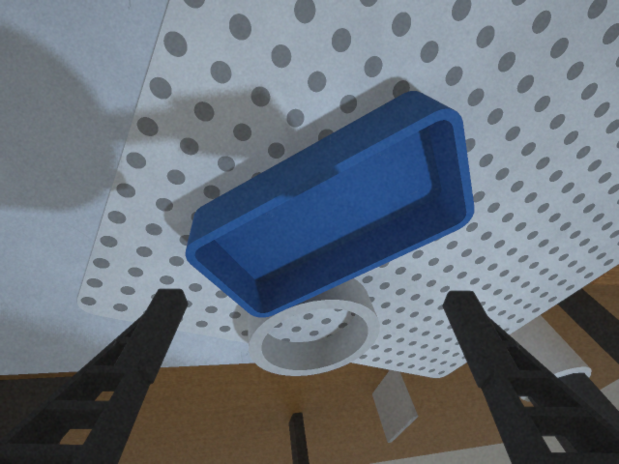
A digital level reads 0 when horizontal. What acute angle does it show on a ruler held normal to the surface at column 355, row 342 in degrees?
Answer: 1
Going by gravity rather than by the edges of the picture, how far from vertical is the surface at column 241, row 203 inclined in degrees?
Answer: 0
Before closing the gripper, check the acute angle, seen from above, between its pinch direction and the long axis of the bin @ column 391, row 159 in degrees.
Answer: 26
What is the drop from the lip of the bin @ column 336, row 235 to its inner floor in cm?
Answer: 2.4
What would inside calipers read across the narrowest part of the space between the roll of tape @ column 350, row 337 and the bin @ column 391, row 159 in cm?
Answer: 0.5
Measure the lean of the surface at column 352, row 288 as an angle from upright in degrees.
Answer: 0
